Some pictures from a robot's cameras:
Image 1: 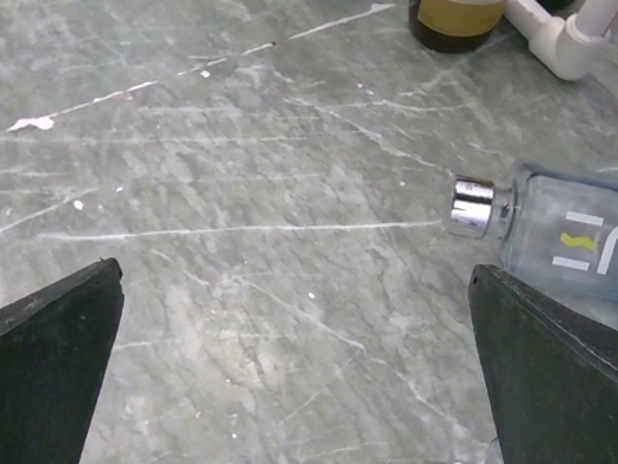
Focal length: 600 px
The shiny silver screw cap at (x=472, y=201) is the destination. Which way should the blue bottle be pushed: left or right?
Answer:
Left
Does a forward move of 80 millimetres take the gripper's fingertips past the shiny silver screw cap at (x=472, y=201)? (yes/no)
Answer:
No
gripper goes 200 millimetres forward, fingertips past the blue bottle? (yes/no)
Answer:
Yes
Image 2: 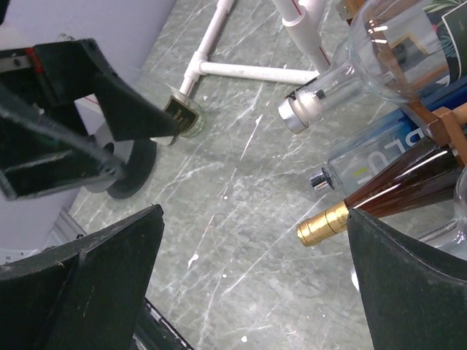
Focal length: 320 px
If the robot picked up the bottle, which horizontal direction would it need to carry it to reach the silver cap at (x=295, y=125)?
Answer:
Left
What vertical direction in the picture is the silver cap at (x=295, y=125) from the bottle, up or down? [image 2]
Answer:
Down
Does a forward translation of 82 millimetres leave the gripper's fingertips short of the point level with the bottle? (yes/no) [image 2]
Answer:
Yes
